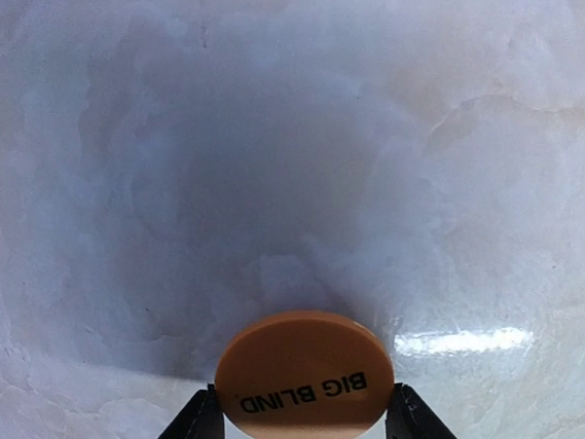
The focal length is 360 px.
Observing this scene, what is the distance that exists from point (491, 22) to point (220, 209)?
0.293 feet

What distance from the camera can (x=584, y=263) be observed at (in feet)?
0.30

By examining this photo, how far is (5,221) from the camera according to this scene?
95 millimetres

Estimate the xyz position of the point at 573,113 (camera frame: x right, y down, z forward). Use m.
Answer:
(0.083, -0.032, 0.082)

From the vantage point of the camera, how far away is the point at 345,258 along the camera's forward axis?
0.09 m

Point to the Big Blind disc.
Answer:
[304,379]

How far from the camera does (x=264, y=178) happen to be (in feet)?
0.29

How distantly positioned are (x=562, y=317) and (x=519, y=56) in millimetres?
86

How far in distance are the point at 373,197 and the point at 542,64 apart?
64mm

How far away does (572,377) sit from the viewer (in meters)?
0.10

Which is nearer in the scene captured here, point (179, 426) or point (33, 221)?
point (179, 426)

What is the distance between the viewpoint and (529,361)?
0.10 metres

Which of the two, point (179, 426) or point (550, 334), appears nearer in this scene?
point (179, 426)

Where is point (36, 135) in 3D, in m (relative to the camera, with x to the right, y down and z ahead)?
(-0.077, -0.025, 0.088)

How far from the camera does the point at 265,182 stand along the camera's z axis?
9.0 cm

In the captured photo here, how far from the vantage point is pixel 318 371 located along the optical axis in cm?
8.6

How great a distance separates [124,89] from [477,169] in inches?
3.76
